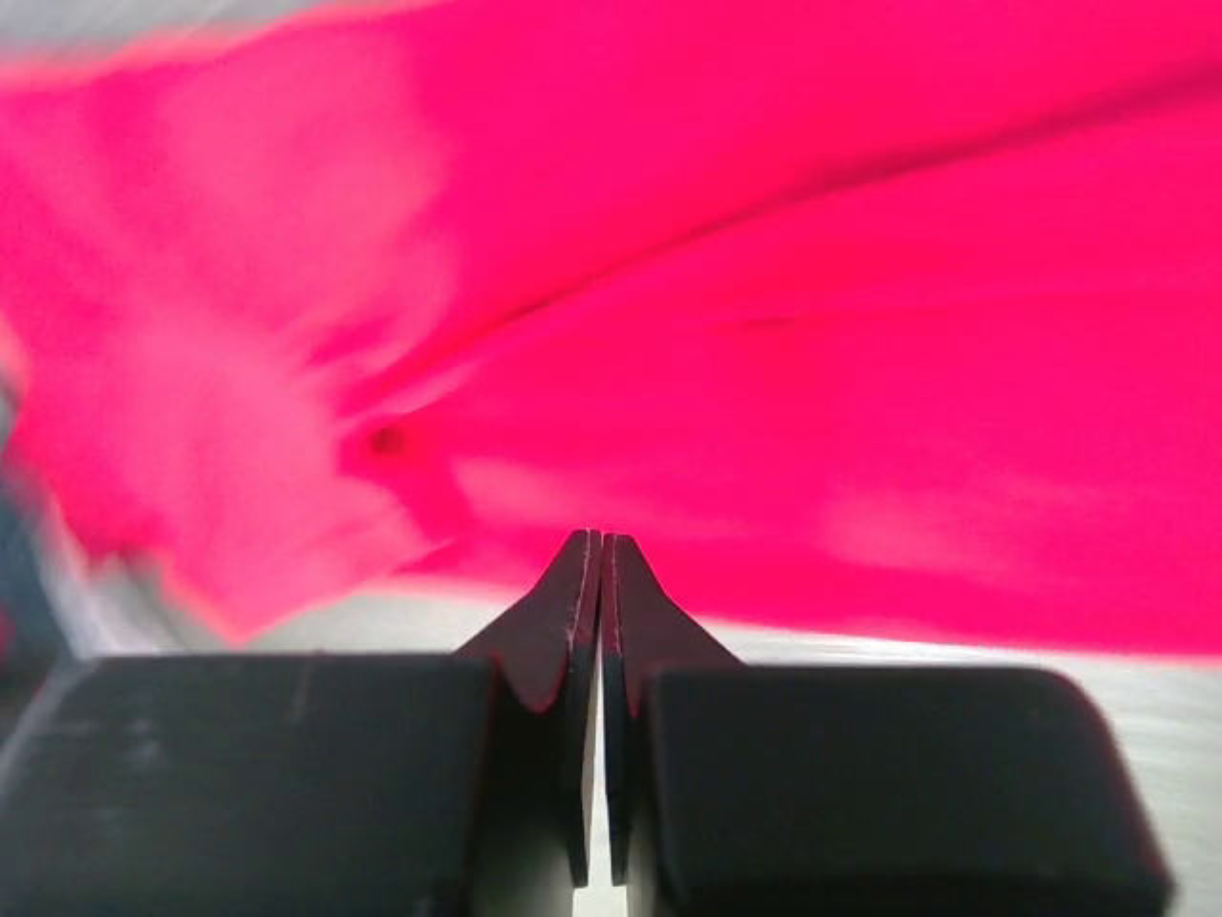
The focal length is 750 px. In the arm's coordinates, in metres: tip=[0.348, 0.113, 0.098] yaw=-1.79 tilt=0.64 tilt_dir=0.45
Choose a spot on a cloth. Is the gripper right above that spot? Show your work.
Cloth: pixel (821, 297)
Where the gripper would land: (722, 424)
Gap right in the picture ≈ 0.025 m
Gap up in the picture ≈ 0.039 m
Picture right, in the arm's axes = (cos(yaw), sin(yaw)) = (cos(-1.79), sin(-1.79)) = (-0.217, -0.976)
Picture up, in the arm's axes = (-sin(yaw), cos(yaw)) = (0.976, -0.217)
Move = gap right * picture right + gap up * picture up = 0.025 * (-0.217, -0.976) + 0.039 * (0.976, -0.217) = (0.033, -0.033) m
Goal = tip + move = (0.348, 0.113) + (0.033, -0.033) = (0.381, 0.080) m
Distance to move = sqrt(0.033^2 + (-0.033)^2) = 0.047 m
Lined up (within 0.02 m)? 0.047 >= 0.02, so no
